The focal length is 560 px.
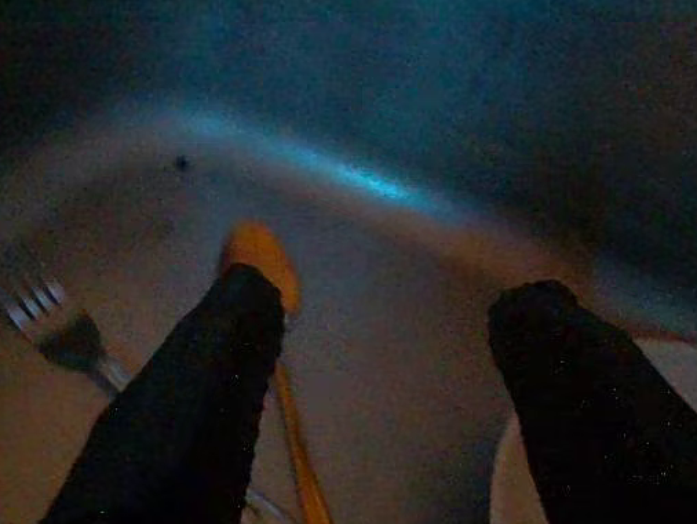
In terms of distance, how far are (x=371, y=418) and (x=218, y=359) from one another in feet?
0.598

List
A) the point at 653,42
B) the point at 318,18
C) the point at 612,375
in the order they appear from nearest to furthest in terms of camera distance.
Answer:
the point at 612,375
the point at 653,42
the point at 318,18

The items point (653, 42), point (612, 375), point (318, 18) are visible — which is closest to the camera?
point (612, 375)

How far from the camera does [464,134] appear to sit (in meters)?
0.271

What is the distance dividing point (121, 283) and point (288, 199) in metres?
0.098

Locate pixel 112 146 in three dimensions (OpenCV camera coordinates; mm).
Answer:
(-127, -62, 294)

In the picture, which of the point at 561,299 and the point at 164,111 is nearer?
the point at 561,299

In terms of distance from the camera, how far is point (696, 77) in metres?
0.220

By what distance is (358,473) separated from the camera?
9.07 inches

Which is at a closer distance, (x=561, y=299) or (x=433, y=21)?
(x=561, y=299)

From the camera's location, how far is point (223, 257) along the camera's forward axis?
28.6cm

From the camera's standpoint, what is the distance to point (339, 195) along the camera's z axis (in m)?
0.308

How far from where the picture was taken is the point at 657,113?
232 mm

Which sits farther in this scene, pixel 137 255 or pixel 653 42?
pixel 137 255

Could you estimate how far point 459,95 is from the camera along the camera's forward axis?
0.261 meters

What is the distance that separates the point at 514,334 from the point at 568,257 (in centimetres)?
21.4

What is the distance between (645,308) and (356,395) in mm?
156

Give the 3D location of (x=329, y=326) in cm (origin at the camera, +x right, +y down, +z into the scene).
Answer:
(-0.9, 3.1, 26.9)

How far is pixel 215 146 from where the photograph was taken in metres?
0.307

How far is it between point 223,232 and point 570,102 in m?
0.183

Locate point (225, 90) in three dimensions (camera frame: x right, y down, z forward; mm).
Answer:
(-66, -92, 294)

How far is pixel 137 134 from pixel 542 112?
20.9 centimetres

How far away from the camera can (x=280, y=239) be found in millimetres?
297
